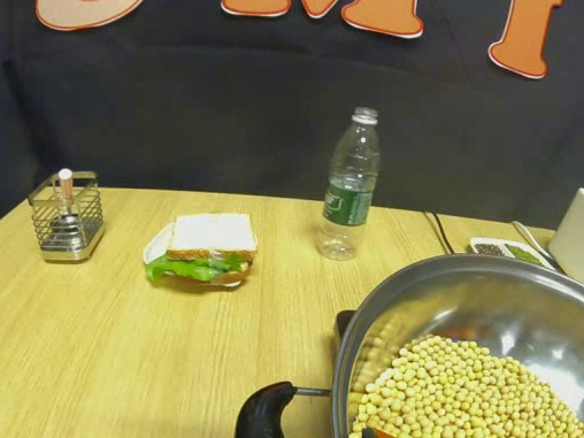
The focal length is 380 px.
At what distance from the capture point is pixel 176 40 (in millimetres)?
590

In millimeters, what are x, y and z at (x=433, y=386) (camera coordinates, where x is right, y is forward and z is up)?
(94, 204, -123)

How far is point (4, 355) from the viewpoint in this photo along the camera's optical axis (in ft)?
0.828

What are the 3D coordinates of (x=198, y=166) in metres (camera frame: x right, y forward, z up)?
(-0.191, 0.730, 0.126)

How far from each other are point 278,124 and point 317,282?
386 mm

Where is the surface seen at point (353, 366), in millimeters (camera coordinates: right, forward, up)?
(28, 155, -77)

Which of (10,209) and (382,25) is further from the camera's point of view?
(10,209)

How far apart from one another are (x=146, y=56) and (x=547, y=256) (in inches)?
34.12

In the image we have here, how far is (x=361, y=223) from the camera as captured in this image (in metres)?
0.489

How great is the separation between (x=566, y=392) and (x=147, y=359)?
1.224 feet

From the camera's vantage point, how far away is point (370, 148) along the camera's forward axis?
439 mm

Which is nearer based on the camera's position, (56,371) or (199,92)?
(56,371)

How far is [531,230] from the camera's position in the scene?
69.1cm

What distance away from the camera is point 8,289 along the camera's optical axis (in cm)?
34.1

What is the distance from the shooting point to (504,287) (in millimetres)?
243

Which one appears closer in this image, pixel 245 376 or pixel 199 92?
pixel 245 376

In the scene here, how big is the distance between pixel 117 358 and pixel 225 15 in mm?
633

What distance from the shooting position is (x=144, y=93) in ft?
2.107

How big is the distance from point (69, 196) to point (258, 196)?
0.427 m

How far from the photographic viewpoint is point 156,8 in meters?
0.547

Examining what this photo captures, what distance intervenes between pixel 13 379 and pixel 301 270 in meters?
0.371

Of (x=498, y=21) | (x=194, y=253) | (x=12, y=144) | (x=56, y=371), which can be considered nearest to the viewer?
(x=56, y=371)

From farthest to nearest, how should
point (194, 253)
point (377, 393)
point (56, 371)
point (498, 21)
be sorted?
point (498, 21)
point (194, 253)
point (56, 371)
point (377, 393)
